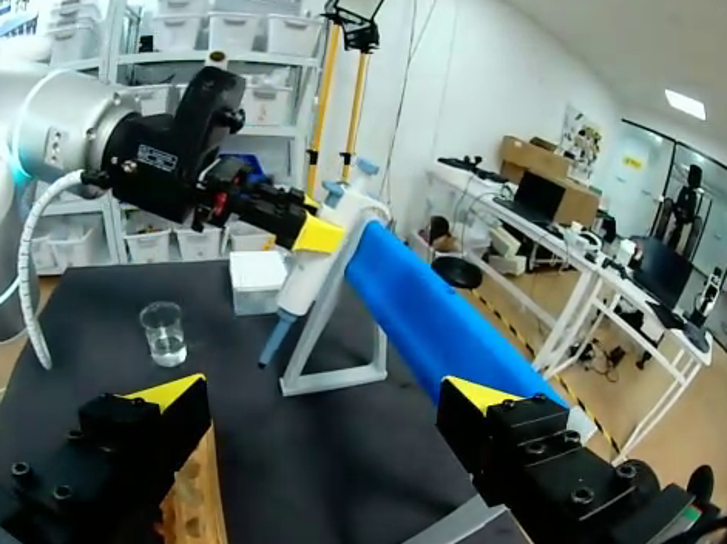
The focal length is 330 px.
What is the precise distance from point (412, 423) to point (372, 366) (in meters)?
0.11

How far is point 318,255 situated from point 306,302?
5.0 centimetres

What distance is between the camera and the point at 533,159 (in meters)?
2.82

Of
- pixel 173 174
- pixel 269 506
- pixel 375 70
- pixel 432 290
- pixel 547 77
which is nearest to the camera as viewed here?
pixel 173 174

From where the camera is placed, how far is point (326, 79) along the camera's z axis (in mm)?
1490

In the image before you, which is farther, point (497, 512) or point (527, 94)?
point (527, 94)

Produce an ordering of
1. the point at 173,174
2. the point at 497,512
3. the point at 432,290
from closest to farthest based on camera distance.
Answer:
the point at 497,512 < the point at 173,174 < the point at 432,290

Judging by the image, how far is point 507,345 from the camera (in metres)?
0.19

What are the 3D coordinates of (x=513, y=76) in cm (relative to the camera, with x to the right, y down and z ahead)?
(158.2, -195.3, 262.3)

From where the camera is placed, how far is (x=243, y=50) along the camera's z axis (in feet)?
4.47

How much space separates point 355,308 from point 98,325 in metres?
0.51

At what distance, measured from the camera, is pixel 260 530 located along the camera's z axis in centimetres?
25.6

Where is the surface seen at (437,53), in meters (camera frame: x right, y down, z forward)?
(0.677, -1.822, 2.245)

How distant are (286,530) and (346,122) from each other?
95.72 inches

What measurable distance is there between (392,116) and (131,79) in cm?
194.7

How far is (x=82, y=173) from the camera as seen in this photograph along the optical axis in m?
0.14

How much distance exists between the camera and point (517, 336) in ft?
6.62

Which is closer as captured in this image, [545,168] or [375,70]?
[375,70]

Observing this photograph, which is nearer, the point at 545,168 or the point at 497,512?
the point at 497,512

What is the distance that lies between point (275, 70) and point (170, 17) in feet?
2.33

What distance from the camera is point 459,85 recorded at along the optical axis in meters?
2.48

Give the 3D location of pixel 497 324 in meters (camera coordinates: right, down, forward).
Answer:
(0.937, 0.361, 2.111)

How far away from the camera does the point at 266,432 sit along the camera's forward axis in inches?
14.78
